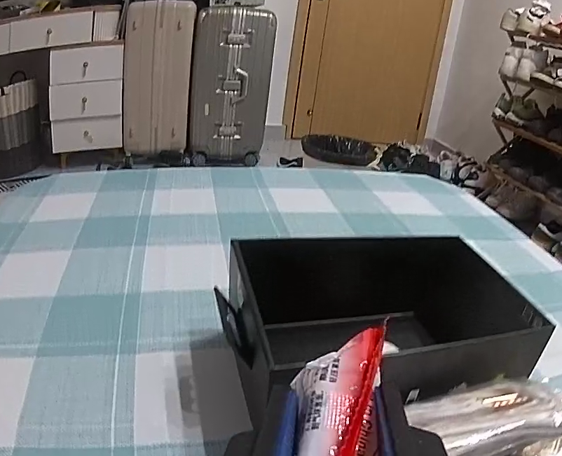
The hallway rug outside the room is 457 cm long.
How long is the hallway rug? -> The hallway rug is 457 cm long.
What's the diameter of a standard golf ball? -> About 43 mm
What depth would a depth sensor at the camera report for the checked tablecloth seen at (59, 311)? I need it in cm. -> 30
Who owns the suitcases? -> The photo can't show who owns them.
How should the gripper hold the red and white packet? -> Grip it gently so the wrapper doesn't tear or its contents get crushed.
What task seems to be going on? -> Putting a packet into a box
